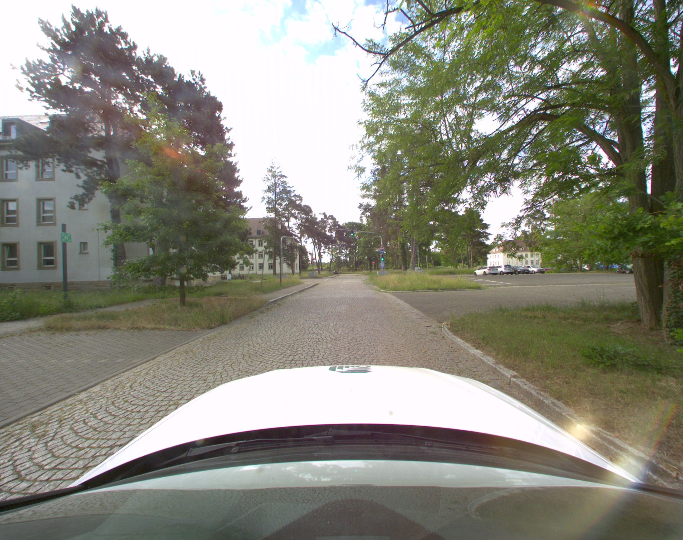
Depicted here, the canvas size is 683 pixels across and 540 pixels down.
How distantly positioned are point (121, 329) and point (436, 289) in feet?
51.2

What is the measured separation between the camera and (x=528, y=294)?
12777mm

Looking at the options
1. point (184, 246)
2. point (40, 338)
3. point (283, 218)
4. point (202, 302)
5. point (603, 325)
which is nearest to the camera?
point (603, 325)

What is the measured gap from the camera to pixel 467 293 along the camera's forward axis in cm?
1385

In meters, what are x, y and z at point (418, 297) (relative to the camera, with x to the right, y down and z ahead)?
(3.70, 1.45, 13.12)

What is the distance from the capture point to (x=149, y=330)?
23.9ft

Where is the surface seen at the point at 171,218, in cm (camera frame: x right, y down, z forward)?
(-641, -181, 938)

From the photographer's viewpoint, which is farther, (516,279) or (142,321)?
(516,279)

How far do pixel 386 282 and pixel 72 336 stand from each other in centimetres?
1677

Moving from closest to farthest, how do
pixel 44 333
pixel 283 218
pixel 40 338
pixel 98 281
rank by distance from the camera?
pixel 40 338 < pixel 44 333 < pixel 98 281 < pixel 283 218

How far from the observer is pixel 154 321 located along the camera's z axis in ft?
26.1

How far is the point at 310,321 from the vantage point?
7.54 metres

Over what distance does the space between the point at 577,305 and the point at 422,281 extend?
12.2 meters

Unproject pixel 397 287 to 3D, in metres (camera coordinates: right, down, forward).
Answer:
(3.59, 1.29, 17.80)

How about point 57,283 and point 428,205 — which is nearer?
point 428,205

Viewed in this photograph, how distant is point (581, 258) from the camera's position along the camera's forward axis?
307 cm

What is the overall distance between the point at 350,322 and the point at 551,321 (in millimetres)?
4733

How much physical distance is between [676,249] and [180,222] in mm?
12636

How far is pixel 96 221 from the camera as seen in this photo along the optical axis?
20332 mm

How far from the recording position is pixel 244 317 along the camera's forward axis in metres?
9.29

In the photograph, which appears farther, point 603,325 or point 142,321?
point 142,321

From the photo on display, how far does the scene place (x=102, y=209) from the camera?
20270 mm

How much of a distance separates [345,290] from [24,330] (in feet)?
48.2
